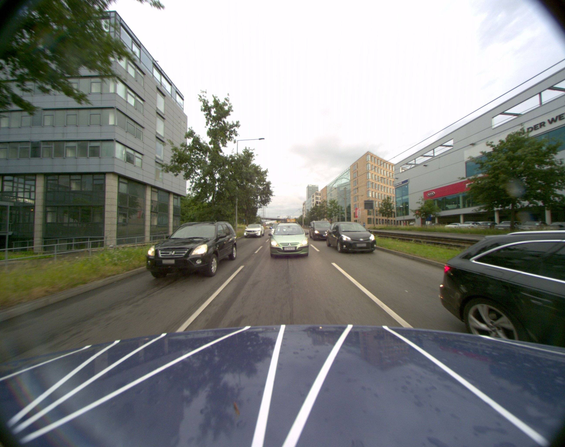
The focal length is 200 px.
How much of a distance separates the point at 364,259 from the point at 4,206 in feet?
114

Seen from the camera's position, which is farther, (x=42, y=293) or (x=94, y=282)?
(x=94, y=282)

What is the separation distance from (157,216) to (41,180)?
11.0 meters

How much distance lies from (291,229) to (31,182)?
3355 centimetres

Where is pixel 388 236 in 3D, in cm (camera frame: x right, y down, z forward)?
(1160, 114, 2191)

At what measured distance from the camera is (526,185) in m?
22.8

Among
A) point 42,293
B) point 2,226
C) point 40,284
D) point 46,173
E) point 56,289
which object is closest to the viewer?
point 42,293

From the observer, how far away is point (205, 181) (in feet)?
57.0

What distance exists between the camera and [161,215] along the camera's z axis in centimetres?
2859

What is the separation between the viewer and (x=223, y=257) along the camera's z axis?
7045 mm

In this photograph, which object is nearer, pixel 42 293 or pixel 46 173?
pixel 42 293

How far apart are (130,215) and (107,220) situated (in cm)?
284

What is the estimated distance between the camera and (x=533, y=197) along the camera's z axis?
817 inches

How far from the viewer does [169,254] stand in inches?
198

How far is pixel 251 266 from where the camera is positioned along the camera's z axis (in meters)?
7.74

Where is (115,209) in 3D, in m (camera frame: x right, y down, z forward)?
(-17.78, -1.72, 21.02)

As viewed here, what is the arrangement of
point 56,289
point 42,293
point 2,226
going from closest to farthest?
point 42,293
point 56,289
point 2,226

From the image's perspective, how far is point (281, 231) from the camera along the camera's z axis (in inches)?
405

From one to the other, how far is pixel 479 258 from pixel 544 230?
28.4 meters

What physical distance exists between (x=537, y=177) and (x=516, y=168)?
1.85m

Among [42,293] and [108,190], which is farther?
[108,190]

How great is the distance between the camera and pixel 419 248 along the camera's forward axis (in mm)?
10162

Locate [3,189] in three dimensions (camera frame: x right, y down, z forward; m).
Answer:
(-30.02, -3.85, 21.29)
